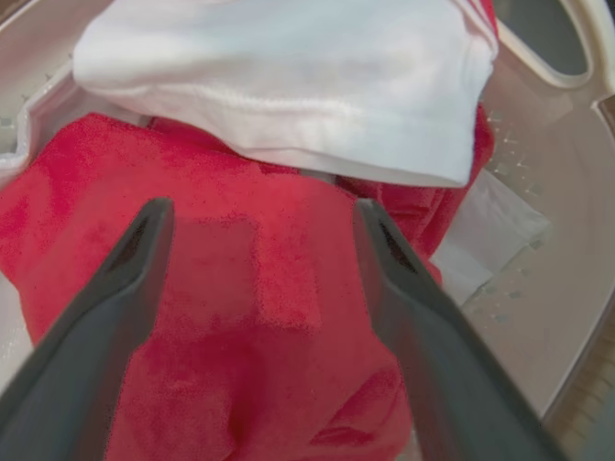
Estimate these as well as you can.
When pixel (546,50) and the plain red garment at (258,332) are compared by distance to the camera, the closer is the plain red garment at (258,332).
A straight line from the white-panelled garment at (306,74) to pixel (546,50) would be 10.9 centimeters long.
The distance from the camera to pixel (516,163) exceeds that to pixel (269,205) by 7.8 centimeters.
